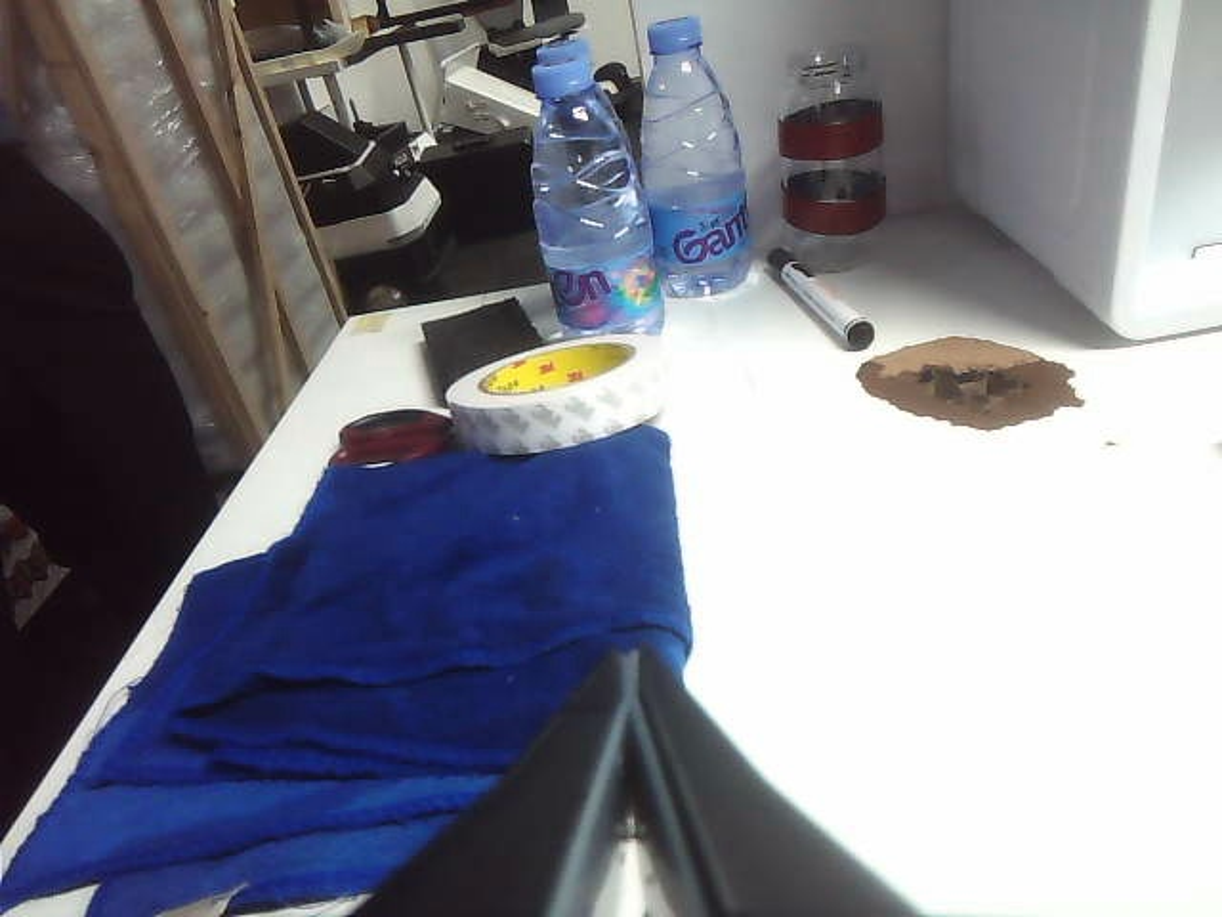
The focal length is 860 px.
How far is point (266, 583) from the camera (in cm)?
38.9
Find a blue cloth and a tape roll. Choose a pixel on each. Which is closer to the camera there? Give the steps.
Blue cloth: pixel (350, 679), depth ≈ 32.8 cm
Tape roll: pixel (566, 392), depth ≈ 41.6 cm
Comparison: 32.8 < 41.6
Closer: blue cloth
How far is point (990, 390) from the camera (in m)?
0.426
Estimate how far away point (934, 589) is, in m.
0.325
